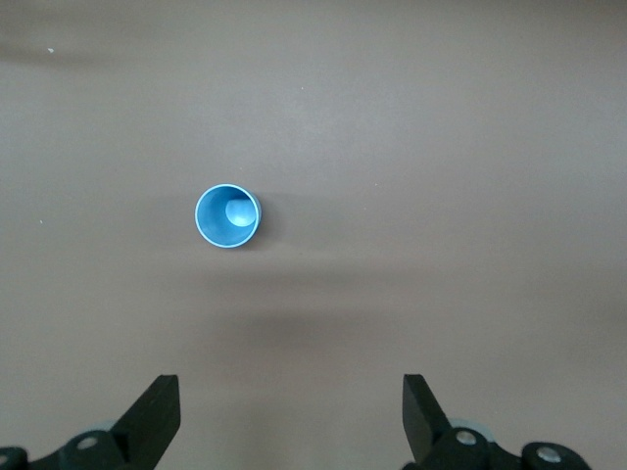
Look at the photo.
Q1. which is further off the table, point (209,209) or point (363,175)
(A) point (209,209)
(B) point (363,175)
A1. (A) point (209,209)

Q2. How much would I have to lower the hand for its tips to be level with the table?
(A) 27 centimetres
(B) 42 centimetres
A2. (B) 42 centimetres

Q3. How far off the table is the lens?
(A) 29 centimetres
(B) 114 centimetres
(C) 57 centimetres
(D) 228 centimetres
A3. (C) 57 centimetres

